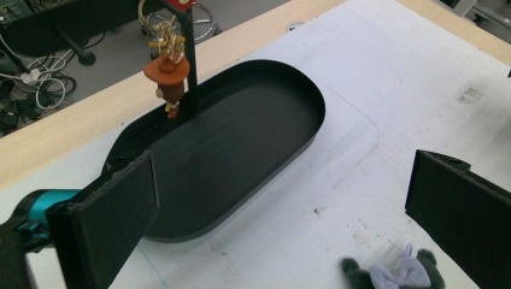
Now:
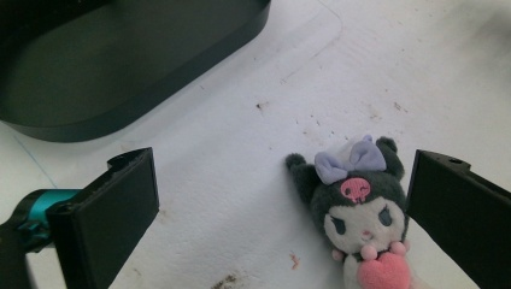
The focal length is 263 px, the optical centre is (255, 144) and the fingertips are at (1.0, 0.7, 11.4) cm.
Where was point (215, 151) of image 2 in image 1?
[283, 252]
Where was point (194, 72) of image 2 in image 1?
[264, 181]
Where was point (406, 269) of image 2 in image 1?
out of view
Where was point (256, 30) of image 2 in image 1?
[310, 141]
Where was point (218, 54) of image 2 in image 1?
[283, 166]
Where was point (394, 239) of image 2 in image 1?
out of view
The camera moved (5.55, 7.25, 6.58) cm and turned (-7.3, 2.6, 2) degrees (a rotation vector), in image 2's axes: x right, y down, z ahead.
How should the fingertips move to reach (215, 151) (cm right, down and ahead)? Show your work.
Match in image 1: (283, 252)
Lens distortion: small
With the camera's turn undone = (283, 252) rotated by (7.3, -2.6, -2) degrees = (273, 213)
Disparity in y = 213 − 151 = 62 px
Pixels from centre = 213 − 144 = 69 px
Depth = (focal length × move down − pixels from centre × move ahead) / disparity = (263 × 7.25 − 69 × 6.58) / 62 = (1906.75 − 454.02) / 62 = 1452.73 / 62 = 23.4 cm
Right of the camera = (x − centre x) × depth / focal length = (215 − 255) × 23.4 / 263 = -3.6 cm
Down from the camera = (y − centre y) × depth / focal length = (151 − 144) × 23.4 / 263 = 0.6 cm
From the fingertips = (right, down, depth) − fingertips = (-3.6, 0.6, 23.4) − (1.0, 0.7, 11.4) = (-4.6, -0.1, 12.0) cm
Between the fingers? no
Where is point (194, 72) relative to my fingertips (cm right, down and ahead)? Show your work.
Match in image 1: (264, 181)
Lens distortion: small
With the camera's turn undone = (264, 181) rotated by (7.3, -2.6, -2) degrees = (253, 147)
Disparity in y = 147 − 72 = 75 px
Pixels from centre = 147 − 144 = 3 px
Depth = (focal length × move down − pixels from centre × move ahead) / disparity = (263 × 7.25 − 3 × 6.58) / 75 = (1906.75 − 19.74) / 75 = 1887.01 / 75 = 25.2 cm
Right of the camera = (x − centre x) × depth / focal length = (194 − 255) × 25.2 / 263 = -5.8 cm
Down from the camera = (y − centre y) × depth / focal length = (72 − 144) × 25.2 / 263 = -6.9 cm
From the fingertips = (right, down, depth) − fingertips = (-5.8, -6.9, 25.2) − (1.0, 0.7, 11.4) = (-6.8, -7.6, 13.8) cm
Between the fingers? no
